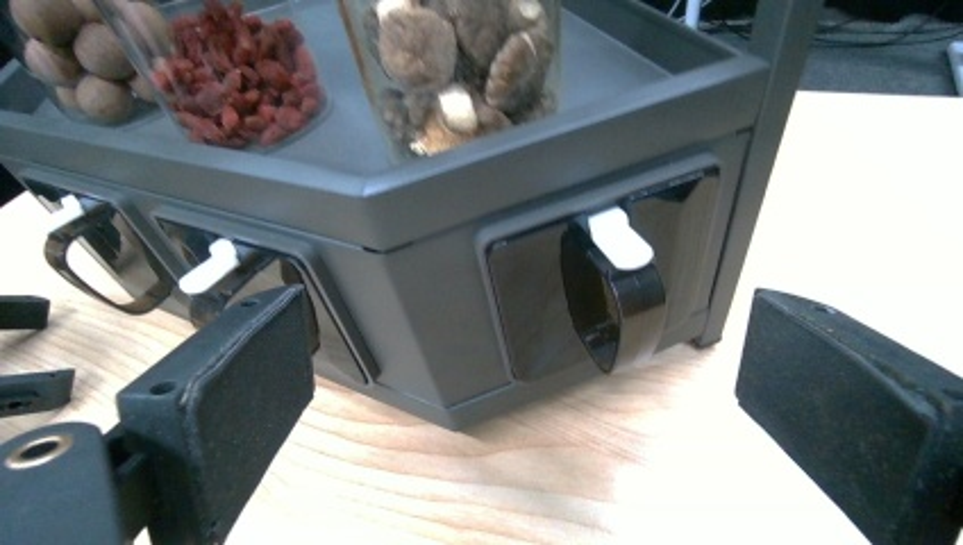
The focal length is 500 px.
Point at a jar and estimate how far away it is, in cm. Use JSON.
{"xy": [455, 57], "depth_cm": 13.0}
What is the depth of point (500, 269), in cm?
15.4
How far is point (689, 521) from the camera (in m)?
0.199
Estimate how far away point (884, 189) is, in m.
0.300
